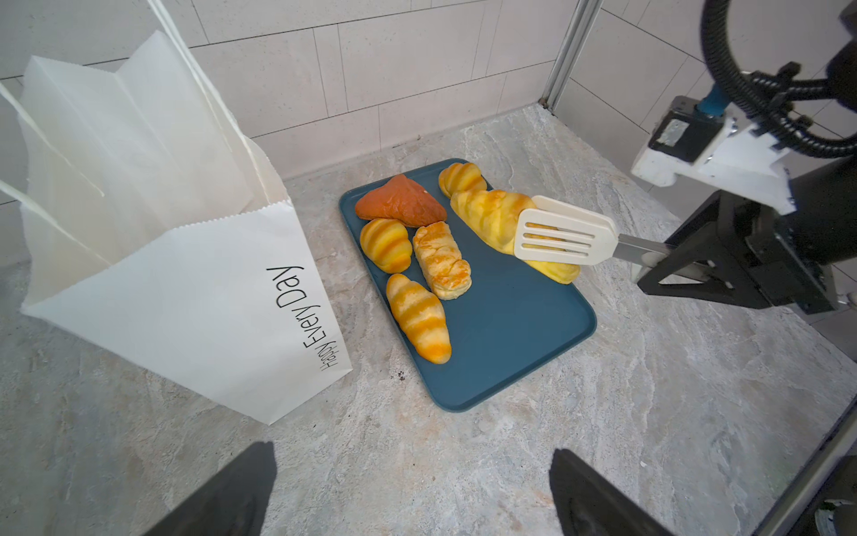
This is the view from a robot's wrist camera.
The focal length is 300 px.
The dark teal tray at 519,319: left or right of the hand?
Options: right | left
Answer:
right
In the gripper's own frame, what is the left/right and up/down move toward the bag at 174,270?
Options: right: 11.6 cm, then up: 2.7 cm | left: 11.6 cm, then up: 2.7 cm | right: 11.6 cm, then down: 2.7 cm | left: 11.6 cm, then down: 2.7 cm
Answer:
left: 11.6 cm, then up: 2.7 cm
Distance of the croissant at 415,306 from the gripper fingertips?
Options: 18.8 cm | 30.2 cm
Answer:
30.2 cm
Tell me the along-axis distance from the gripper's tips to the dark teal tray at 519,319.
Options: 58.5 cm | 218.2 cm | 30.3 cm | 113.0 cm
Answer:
30.3 cm
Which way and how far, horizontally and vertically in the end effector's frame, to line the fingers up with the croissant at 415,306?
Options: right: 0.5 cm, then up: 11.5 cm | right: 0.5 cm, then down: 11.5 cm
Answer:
right: 0.5 cm, then down: 11.5 cm
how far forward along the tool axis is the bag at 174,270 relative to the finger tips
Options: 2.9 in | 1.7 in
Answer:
2.9 in
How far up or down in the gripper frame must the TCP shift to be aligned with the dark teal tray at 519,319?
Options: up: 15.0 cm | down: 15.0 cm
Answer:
down: 15.0 cm
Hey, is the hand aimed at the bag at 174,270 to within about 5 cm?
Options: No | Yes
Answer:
No
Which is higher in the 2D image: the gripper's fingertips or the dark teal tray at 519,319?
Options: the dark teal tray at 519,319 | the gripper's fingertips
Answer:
the dark teal tray at 519,319
